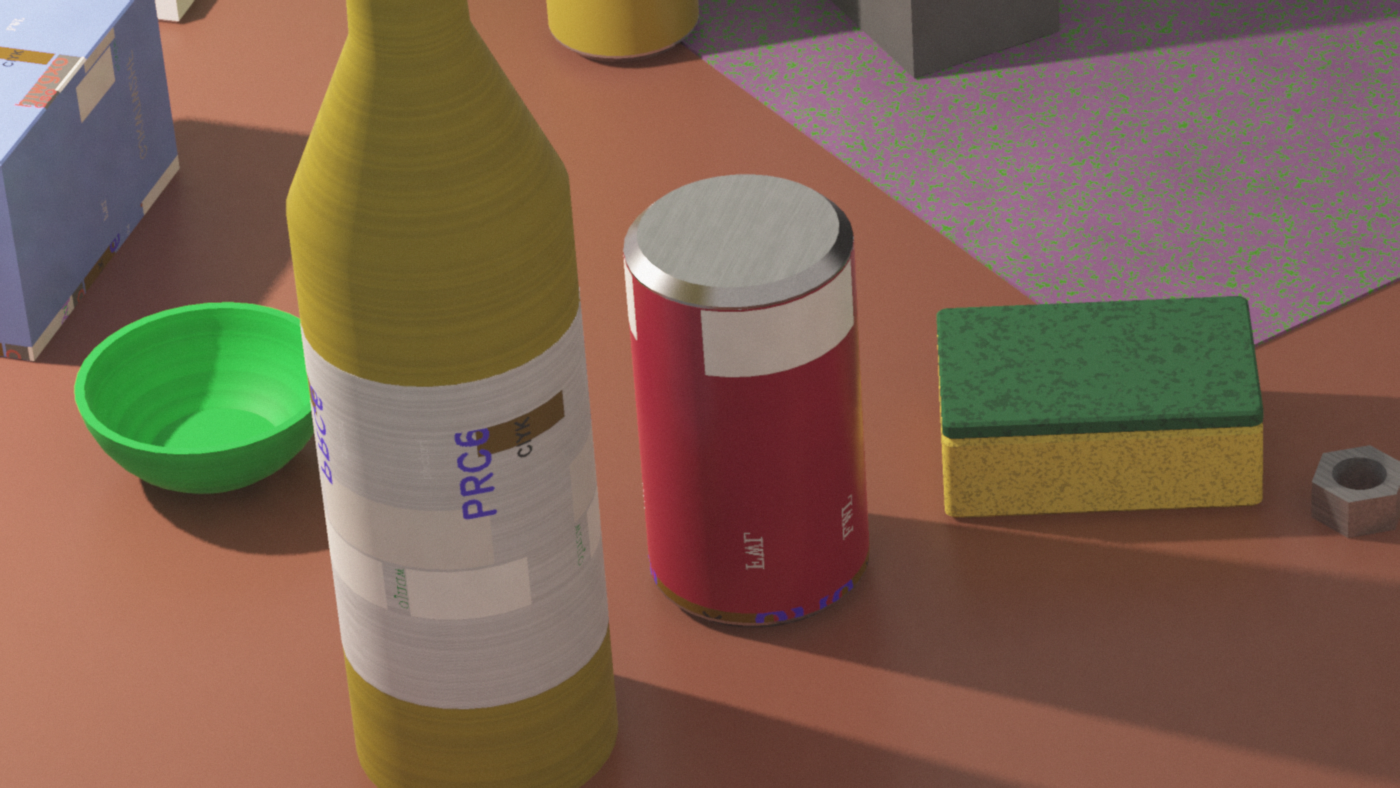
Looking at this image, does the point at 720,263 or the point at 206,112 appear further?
the point at 206,112

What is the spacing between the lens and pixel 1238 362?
1476 mm

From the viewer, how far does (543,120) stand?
1.679m

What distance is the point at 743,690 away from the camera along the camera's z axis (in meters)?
1.421

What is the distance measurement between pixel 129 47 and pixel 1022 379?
13.22 inches

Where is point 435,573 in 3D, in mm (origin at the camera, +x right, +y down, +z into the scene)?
(-72, 49, 1331)

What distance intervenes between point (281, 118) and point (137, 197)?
0.246 ft

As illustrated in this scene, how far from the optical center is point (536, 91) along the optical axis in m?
1.695

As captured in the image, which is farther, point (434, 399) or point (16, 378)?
point (16, 378)

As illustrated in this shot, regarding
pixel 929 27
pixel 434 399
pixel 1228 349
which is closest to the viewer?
pixel 434 399

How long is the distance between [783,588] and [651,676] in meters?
0.046

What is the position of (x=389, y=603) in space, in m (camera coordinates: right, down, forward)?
(-0.085, 0.058, 1.343)

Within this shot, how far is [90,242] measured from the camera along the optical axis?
160.6 centimetres

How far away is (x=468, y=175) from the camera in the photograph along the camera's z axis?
127.0 centimetres

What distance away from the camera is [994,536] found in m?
1.473

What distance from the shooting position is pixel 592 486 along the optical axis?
4.432 feet

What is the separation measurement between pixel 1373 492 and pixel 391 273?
34.1 cm
